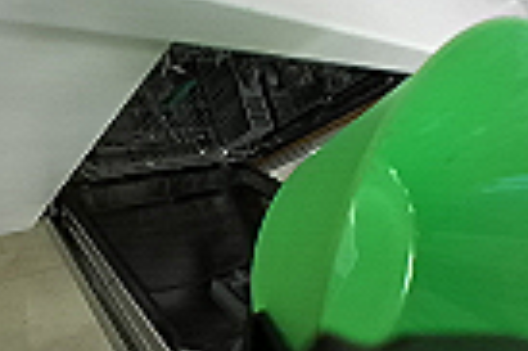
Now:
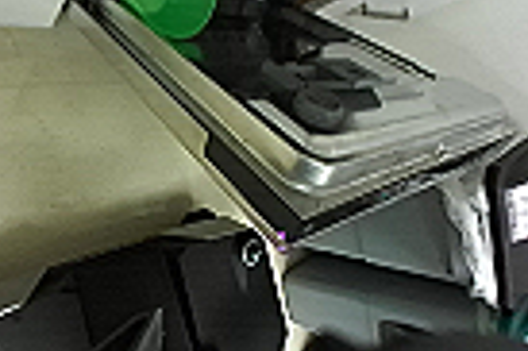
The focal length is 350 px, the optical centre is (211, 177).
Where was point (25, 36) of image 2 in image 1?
[9, 233]
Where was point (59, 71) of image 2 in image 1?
[41, 259]
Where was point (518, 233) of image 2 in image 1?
out of view
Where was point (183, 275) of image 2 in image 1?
out of view
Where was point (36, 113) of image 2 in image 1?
[17, 306]
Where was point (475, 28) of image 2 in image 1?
hidden
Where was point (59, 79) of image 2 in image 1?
[41, 266]
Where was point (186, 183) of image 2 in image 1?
hidden
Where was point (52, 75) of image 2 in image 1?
[34, 264]
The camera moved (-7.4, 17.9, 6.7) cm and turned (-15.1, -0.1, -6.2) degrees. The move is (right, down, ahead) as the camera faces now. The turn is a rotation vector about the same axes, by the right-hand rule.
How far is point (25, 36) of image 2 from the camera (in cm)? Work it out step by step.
In image 1: (9, 233)
Lens distortion: small
Without the rotation = (9, 233) rotated by (15.1, 0.1, 6.2) degrees = (10, 118)
Disparity in y = 118 − 36 = 82 px
Pixels from centre = 118 − 177 = -59 px
Depth = (focal length × move down − pixels from centre × move ahead) ÷ disparity = (350 × 17.9 − (-59) × 6.7) ÷ 82 = (6265 − (-395.3)) ÷ 82 = 6660.3 ÷ 82 = 81.2 cm
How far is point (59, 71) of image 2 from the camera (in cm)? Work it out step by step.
In image 1: (41, 259)
Lens distortion: small
Without the rotation = (41, 259) rotated by (15.1, 0.1, 6.2) degrees = (42, 147)
Disparity in y = 147 − 71 = 76 px
Pixels from centre = 147 − 177 = -30 px
Depth = (focal length × move down − pixels from centre × move ahead) ÷ disparity = (350 × 17.9 − (-30) × 6.7) ÷ 76 = (6265 − (-201)) ÷ 76 = 6466 ÷ 76 = 85.1 cm
